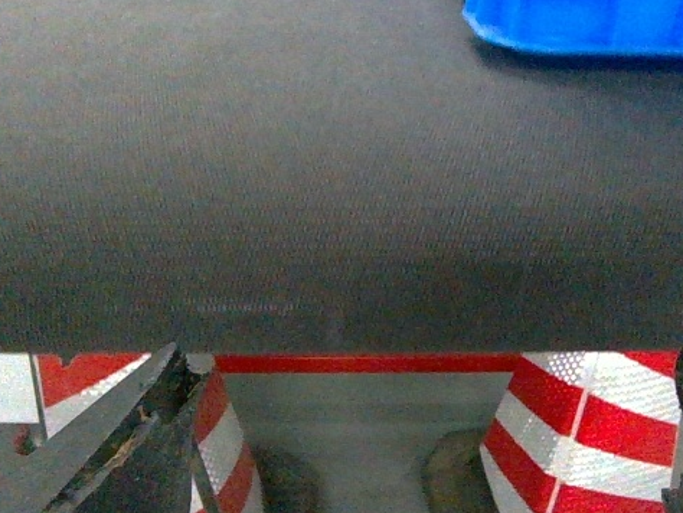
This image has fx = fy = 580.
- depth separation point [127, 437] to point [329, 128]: 12 cm
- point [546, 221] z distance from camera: 17 cm
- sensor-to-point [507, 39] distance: 22 cm
